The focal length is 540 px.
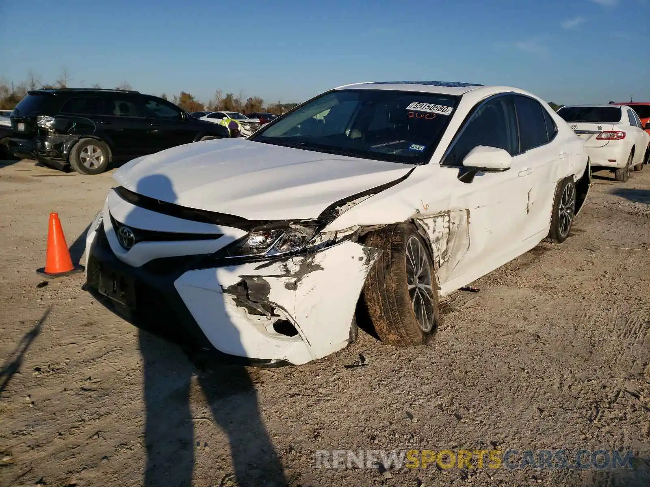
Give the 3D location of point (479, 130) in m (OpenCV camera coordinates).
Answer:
(1.14, -0.83, 3.96)

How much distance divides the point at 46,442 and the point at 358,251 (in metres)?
1.70

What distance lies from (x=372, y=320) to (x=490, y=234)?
133 centimetres

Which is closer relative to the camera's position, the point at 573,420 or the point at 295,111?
the point at 573,420

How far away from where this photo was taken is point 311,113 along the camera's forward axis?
4508mm

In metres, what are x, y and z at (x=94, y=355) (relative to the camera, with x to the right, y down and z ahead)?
(-1.37, 0.66, 3.20)

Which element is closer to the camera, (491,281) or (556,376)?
(556,376)

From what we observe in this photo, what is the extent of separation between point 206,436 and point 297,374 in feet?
2.41

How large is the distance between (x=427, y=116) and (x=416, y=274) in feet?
4.06

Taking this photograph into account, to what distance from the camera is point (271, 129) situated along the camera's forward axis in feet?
14.7

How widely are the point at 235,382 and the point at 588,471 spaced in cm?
176

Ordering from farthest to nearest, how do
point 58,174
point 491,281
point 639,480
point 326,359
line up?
point 58,174
point 491,281
point 326,359
point 639,480

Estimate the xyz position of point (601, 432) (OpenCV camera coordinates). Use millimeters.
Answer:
(1339, 916, 2615)

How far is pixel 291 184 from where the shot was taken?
2.84 m

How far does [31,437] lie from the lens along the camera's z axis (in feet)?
8.02

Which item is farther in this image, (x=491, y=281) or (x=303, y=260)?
(x=491, y=281)

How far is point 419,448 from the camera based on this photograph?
8.12ft

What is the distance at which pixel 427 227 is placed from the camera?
3340 millimetres

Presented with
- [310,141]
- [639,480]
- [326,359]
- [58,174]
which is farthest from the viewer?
[58,174]

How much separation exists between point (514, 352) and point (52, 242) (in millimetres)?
3657

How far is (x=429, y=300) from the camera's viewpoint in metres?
3.41

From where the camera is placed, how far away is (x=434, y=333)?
134 inches

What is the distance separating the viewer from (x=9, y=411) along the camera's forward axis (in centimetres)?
262
